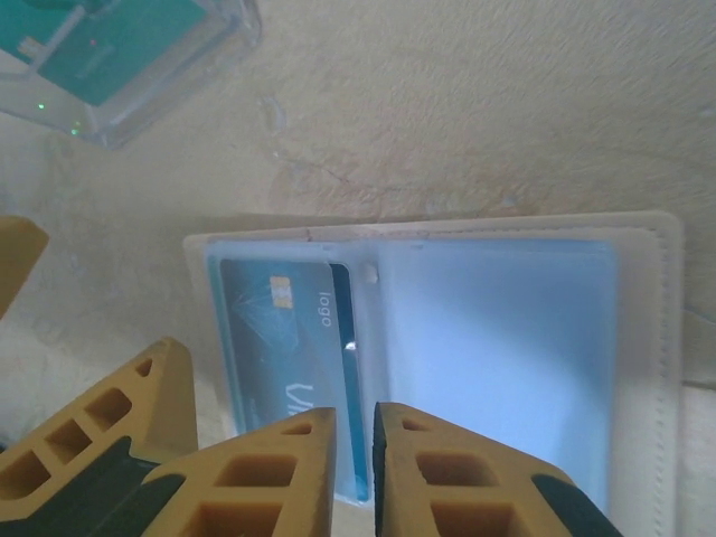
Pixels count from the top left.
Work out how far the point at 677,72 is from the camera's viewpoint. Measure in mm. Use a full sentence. By my estimate, the point at 677,72 is 90 mm from the camera.
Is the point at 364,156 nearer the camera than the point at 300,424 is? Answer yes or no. No
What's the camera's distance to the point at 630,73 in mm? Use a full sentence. From the viewpoint of this photo, the point at 630,73 is 94 mm away.
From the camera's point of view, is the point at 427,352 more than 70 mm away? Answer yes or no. Yes
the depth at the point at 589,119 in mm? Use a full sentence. The z-distance from the camera to the point at 589,119 is 100 mm.
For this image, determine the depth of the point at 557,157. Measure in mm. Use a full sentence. Relative to the camera, the point at 557,157 sits at a depth of 106 mm.
